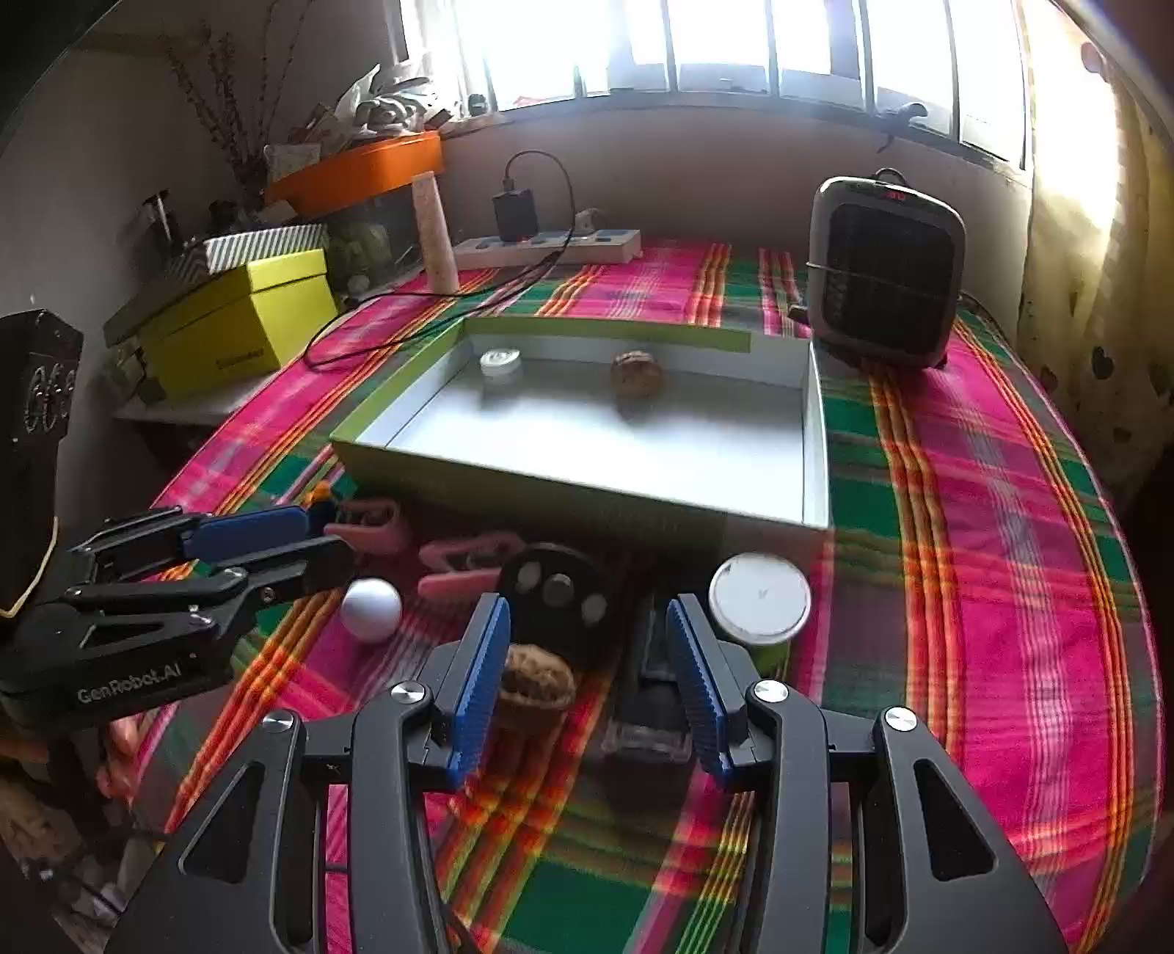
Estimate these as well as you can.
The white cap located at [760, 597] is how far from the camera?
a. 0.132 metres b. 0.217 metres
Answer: a.
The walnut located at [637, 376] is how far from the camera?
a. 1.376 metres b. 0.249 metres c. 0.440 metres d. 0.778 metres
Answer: b.
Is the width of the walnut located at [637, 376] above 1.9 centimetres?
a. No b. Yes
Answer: b.
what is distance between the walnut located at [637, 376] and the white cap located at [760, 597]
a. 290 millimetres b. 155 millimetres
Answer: b.
